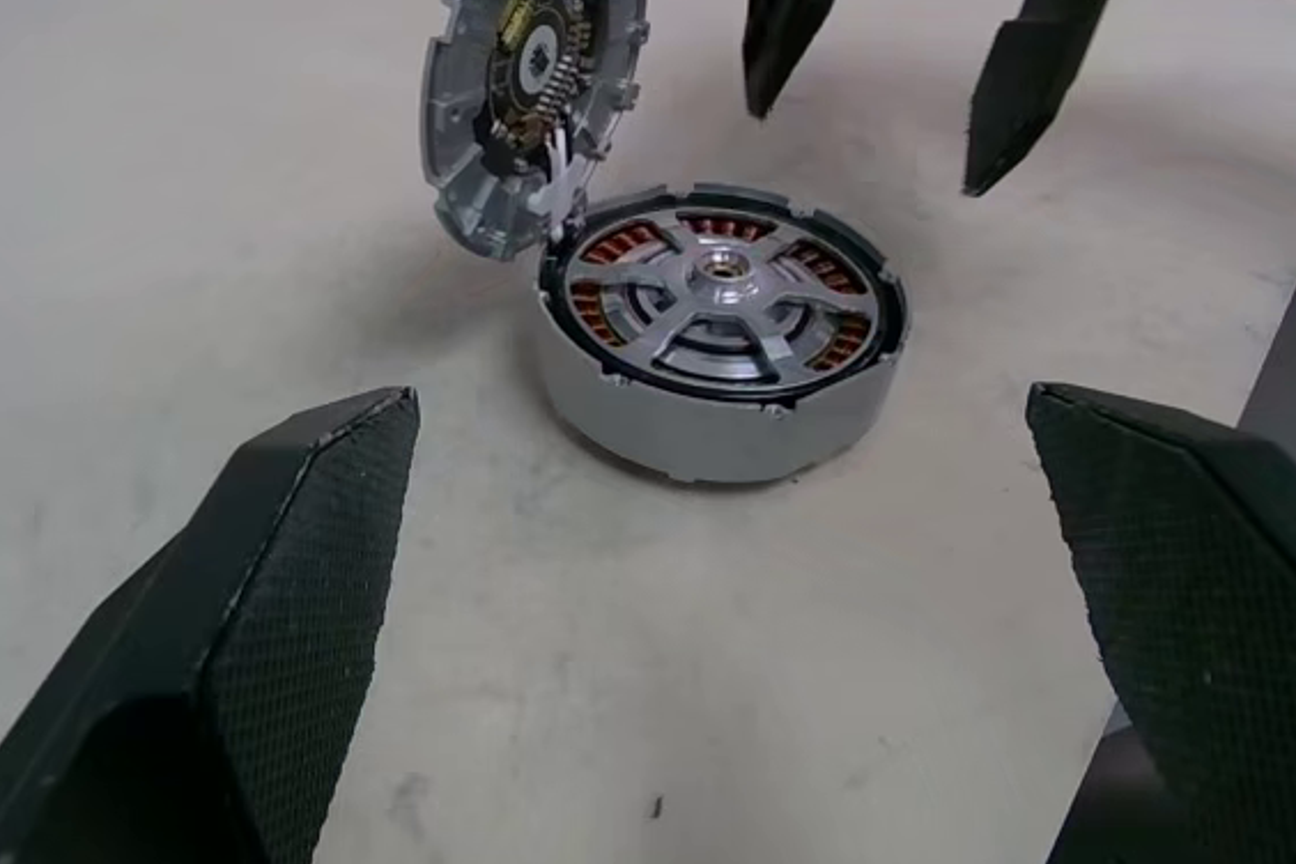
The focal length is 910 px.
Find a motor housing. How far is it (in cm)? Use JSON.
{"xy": [669, 426], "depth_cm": 19.7}
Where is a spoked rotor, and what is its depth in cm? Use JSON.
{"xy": [727, 267], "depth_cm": 22.8}
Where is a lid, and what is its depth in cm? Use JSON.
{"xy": [536, 42], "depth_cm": 19.9}
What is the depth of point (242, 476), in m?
0.073
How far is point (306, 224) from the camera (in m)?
0.275
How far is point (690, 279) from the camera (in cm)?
22.4
